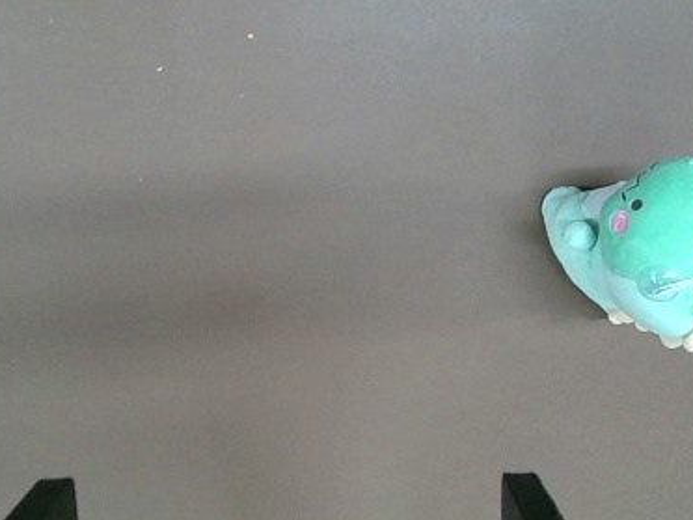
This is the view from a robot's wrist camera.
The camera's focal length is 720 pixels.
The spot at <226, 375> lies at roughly 0.677 m from the camera.
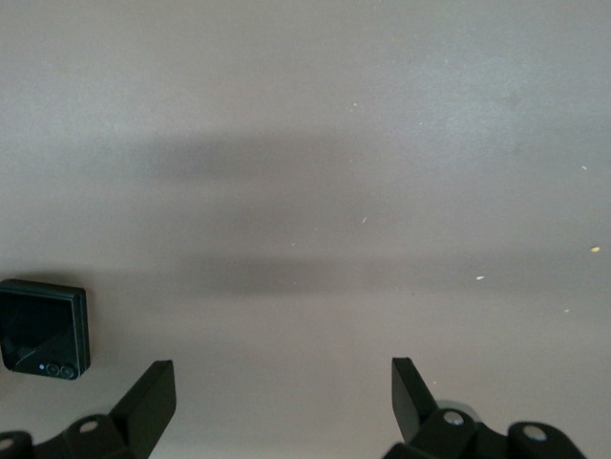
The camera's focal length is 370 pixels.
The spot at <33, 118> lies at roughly 0.281 m from the camera.
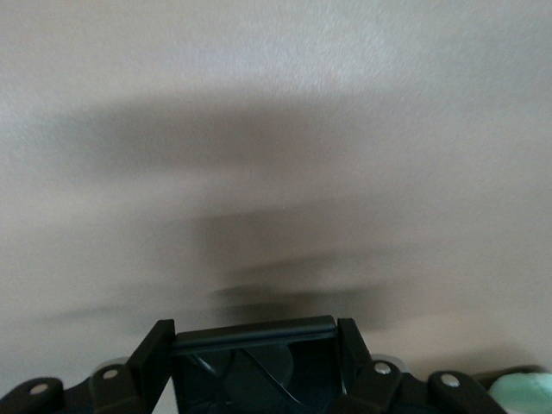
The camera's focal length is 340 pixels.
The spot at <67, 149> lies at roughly 0.144 m from the camera.
